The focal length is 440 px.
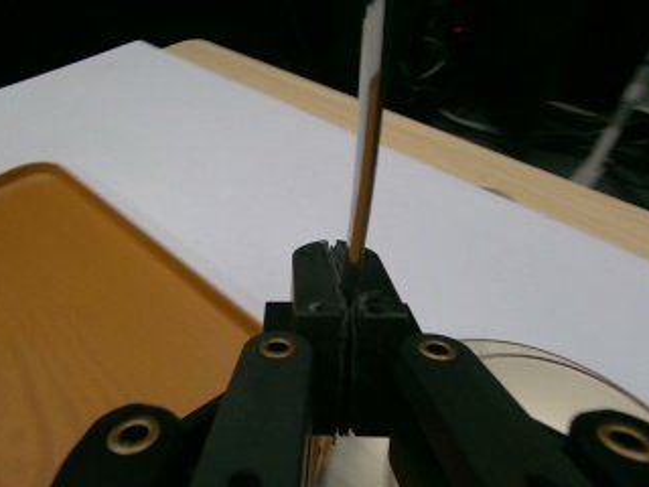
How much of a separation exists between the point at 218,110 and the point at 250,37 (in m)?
0.984

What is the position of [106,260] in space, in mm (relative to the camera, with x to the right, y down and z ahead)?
(-166, 13, 323)

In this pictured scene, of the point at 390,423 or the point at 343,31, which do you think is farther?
the point at 343,31

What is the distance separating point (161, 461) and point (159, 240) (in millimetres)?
319

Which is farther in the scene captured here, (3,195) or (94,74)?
(94,74)

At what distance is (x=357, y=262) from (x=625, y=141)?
1980mm

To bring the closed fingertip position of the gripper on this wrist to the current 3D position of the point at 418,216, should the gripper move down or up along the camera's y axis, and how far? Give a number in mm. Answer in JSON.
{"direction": "up", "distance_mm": 29}

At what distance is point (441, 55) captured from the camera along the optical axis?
1.609m

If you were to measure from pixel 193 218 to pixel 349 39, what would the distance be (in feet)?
3.920

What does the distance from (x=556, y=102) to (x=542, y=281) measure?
1.828 metres

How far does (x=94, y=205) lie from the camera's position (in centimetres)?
36.5

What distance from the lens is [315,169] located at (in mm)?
419

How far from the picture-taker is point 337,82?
58.07 inches

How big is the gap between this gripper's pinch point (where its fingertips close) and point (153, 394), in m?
0.189

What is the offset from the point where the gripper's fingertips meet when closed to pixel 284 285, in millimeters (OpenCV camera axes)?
(-28, 24, 206)

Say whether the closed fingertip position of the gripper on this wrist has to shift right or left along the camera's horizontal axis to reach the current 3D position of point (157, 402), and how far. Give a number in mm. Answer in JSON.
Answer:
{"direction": "left", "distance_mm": 96}

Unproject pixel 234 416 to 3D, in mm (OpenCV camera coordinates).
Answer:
(-11, 22, 54)

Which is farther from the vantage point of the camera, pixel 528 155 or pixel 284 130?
pixel 528 155

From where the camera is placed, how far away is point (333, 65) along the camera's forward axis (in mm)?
1448

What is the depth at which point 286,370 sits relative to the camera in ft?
0.210

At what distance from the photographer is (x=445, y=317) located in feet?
0.998

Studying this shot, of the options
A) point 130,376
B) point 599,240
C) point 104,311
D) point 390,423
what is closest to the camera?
point 390,423

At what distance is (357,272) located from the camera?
0.298 ft

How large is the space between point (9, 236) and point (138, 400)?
0.197 metres

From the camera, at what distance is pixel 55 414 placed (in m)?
0.239

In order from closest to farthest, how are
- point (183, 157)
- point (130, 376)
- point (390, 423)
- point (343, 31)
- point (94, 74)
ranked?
point (390, 423), point (130, 376), point (183, 157), point (94, 74), point (343, 31)

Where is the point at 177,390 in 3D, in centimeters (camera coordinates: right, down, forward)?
(-8.7, 8.7, 25.3)
